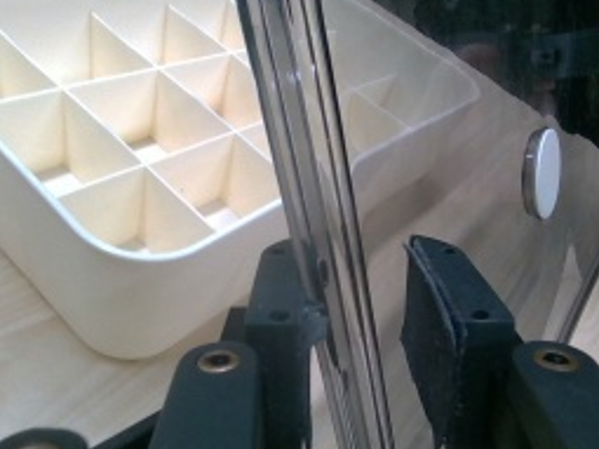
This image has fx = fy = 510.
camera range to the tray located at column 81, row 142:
25.7 centimeters.
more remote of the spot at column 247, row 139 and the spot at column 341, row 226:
The spot at column 247, row 139.
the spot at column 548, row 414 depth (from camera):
5.8 centimeters.
